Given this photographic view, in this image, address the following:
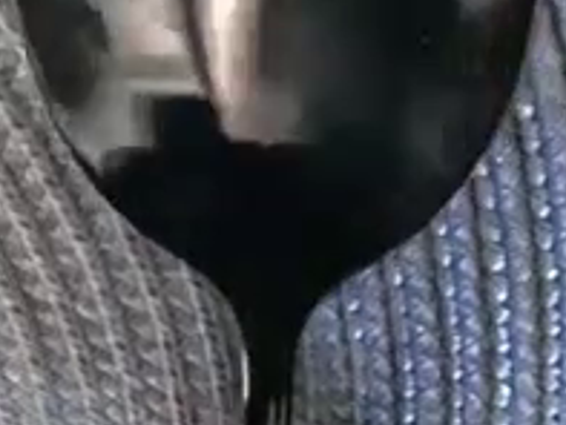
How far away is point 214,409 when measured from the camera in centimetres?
10.5

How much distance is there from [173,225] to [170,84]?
14mm

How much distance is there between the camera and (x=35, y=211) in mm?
98

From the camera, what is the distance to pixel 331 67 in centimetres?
8.7

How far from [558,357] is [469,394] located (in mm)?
10

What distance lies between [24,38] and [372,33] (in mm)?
32

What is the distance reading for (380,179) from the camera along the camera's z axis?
9.0 centimetres

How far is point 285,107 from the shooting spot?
88 millimetres

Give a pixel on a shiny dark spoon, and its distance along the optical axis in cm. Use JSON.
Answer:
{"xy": [268, 30], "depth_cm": 8.6}

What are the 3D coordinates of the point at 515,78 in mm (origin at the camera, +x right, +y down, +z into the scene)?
(21, -12, 88)

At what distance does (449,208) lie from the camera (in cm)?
9.6

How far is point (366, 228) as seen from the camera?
0.092 m

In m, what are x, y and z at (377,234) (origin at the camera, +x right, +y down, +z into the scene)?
(0.009, 0.002, 0.092)

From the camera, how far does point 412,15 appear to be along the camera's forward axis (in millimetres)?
86
